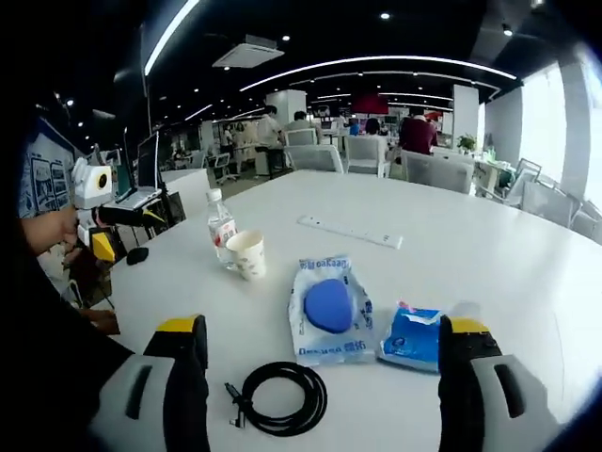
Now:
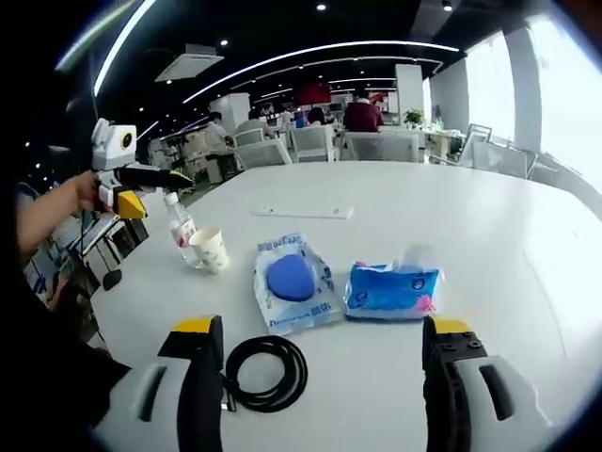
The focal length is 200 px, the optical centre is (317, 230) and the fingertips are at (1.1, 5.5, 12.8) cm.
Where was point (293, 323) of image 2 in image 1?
[323, 356]
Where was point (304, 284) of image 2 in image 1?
[341, 315]
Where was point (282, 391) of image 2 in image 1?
[298, 419]
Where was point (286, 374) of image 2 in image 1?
[305, 404]
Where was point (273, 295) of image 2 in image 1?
[307, 320]
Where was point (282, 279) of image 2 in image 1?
[320, 305]
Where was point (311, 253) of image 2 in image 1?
[354, 282]
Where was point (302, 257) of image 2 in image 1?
[344, 284]
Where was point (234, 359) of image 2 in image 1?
[253, 379]
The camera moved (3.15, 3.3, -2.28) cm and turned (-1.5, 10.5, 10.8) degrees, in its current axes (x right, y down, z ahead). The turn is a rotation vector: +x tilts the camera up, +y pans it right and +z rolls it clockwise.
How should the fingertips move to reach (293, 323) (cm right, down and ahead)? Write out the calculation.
Same point in image 1: (323, 356)
Lens distortion: too large to triangulate
Depth by eye ≈ 25.5 cm
Right of the camera ≈ -3.4 cm
Down from the camera ≈ 13.0 cm
From the fingertips = (right, down, depth) − fingertips = (-3.4, 13.0, 25.5) − (1.1, 5.5, 12.8) = (-4.5, 7.5, 12.7) cm
If I closed now, would that point be between the fingertips? no
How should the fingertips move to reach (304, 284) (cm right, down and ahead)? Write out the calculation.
Same point in image 1: (341, 315)
Lens distortion: too large to triangulate
Depth by eye ≈ 32.4 cm
Right of the camera ≈ -2.3 cm
Down from the camera ≈ 9.1 cm
From the fingertips = (right, down, depth) − fingertips = (-2.3, 9.1, 32.4) − (1.1, 5.5, 12.8) = (-3.4, 3.6, 19.6) cm
If I closed now, would that point be between the fingertips? no
